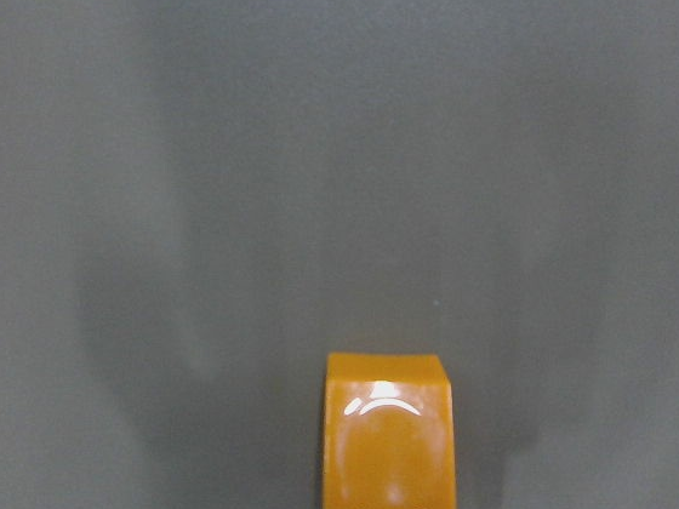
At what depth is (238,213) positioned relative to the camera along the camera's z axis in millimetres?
151

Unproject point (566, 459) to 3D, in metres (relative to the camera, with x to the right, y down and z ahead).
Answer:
(0.067, 0.060, 0.165)

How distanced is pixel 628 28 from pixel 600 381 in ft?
0.317

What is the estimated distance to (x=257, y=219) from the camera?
0.151m

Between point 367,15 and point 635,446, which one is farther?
point 635,446

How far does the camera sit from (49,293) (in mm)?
154

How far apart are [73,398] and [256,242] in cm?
6.9

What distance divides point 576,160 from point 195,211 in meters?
0.103

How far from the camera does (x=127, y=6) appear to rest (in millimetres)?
141

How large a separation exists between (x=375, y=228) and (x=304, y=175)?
0.024 metres

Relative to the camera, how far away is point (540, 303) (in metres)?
0.156

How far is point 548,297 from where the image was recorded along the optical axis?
15.6cm

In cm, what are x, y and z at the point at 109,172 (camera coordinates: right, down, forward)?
(-6.1, -2.2, 14.8)

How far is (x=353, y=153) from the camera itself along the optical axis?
148mm

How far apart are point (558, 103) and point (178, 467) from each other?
14.6 cm

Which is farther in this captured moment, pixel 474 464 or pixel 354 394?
pixel 474 464

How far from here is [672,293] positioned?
15.6 centimetres

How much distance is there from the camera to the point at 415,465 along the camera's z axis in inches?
5.27

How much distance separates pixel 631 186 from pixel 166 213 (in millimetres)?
125

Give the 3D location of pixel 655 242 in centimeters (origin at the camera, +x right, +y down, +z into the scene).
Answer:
(8.7, -0.3, 15.3)
